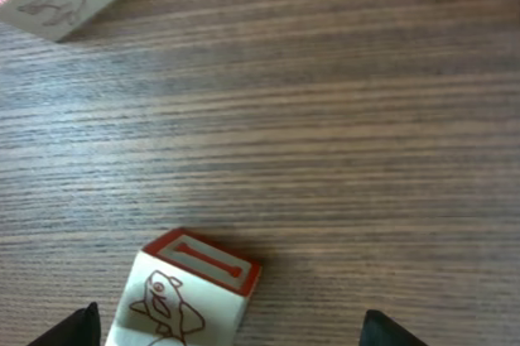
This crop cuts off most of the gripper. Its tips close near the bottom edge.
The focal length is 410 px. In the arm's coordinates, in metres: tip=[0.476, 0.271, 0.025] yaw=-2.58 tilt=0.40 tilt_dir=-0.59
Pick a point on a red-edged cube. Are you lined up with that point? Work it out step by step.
Red-edged cube: pixel (189, 313)
Going straight down, the gripper lands at: (229, 327)
Gap right in the picture ~ -0.011 m
Gap up in the picture ~ 0.002 m
Picture right, in the arm's axes = (cos(yaw), sin(yaw)) = (cos(-2.58), sin(-2.58)) = (-0.846, -0.533)
Picture up, in the arm's axes = (-sin(yaw), cos(yaw)) = (0.533, -0.846)
Move = gap right * picture right + gap up * picture up = -0.011 * (-0.846, -0.533) + 0.002 * (0.533, -0.846) = (0.010, 0.004) m
Target = tip + move = (0.476, 0.271) + (0.010, 0.004) = (0.486, 0.275) m
Length of the move = sqrt(0.010**2 + 0.004**2) = 0.011 m
Lined up (within 0.02 m)? 0.011 < 0.02, so yes
